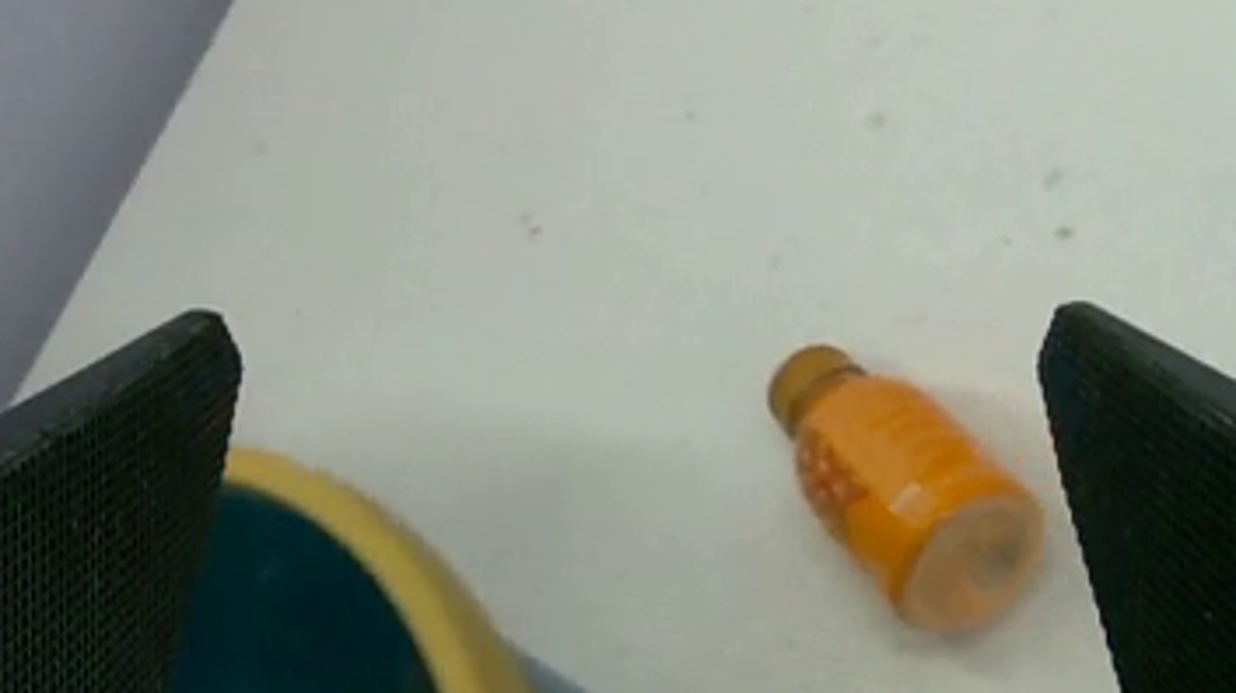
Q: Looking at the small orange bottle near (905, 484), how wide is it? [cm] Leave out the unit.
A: 5.8
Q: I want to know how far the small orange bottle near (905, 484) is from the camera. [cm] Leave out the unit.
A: 47.2
